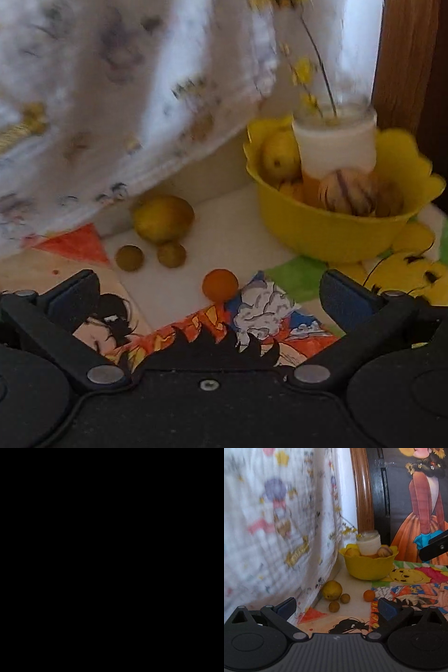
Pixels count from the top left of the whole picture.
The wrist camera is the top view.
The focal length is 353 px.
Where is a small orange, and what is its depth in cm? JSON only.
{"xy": [220, 284], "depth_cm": 31.8}
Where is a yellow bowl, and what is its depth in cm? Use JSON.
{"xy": [333, 236], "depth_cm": 30.2}
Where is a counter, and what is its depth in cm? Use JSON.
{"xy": [234, 232], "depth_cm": 39.9}
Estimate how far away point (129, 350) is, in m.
0.277
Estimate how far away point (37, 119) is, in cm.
25.5
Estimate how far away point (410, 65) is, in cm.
35.8
